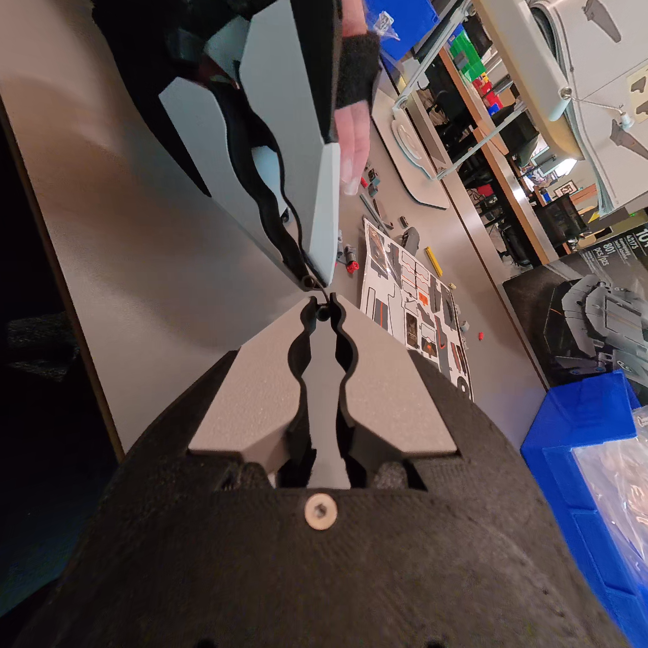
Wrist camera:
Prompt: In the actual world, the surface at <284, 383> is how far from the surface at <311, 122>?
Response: 9.4 cm

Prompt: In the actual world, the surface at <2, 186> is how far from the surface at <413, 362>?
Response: 29.7 cm

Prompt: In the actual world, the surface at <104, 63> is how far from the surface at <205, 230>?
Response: 10.5 cm

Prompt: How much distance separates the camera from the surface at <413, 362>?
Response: 8.9 cm

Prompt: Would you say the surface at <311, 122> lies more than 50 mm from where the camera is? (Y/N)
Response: Y

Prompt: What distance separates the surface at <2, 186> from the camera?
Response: 19.2 cm

